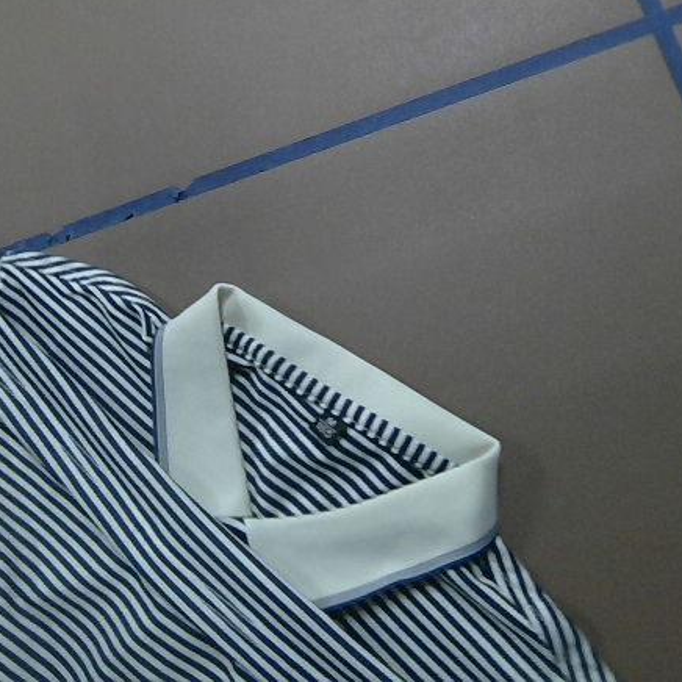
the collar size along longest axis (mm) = 175
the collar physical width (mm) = 102
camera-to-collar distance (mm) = 332
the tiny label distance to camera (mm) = 346
